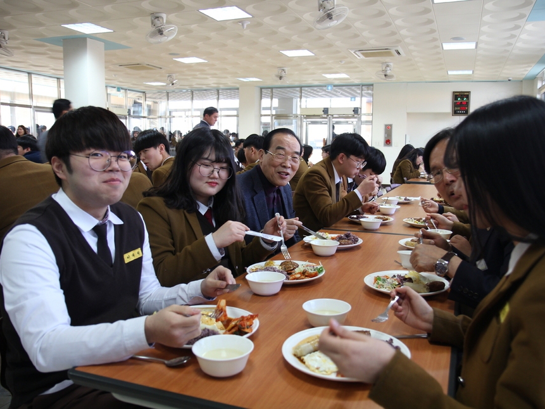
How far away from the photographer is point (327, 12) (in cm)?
503

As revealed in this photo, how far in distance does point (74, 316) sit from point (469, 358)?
1.11m

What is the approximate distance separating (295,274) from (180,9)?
5591 mm

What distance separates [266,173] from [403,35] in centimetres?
570

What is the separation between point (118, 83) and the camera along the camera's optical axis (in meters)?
14.2

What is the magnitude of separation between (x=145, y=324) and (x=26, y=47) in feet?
32.8

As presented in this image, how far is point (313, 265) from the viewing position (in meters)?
1.89

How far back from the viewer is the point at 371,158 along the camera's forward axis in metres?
4.31

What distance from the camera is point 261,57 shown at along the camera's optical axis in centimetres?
945

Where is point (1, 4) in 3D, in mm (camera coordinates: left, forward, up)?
(3940, 6153, 2917)

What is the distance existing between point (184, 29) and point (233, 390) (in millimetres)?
7326

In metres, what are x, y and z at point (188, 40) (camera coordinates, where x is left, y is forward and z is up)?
(1.61, 8.06, 3.16)

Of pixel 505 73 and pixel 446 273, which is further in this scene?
pixel 505 73

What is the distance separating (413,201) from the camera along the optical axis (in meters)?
4.62

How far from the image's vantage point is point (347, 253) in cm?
225

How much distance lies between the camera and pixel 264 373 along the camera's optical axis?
1.01 metres

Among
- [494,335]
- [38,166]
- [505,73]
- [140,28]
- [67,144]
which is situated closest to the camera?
[494,335]

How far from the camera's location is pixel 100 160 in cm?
133

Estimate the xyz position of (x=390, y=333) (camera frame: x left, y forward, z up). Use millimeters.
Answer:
(-354, 1233, -388)

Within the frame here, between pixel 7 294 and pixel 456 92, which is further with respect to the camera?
pixel 456 92

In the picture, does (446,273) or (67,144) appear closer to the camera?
(67,144)

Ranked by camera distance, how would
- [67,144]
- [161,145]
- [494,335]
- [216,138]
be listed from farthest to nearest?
[161,145] > [216,138] > [67,144] > [494,335]

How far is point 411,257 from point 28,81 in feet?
44.5
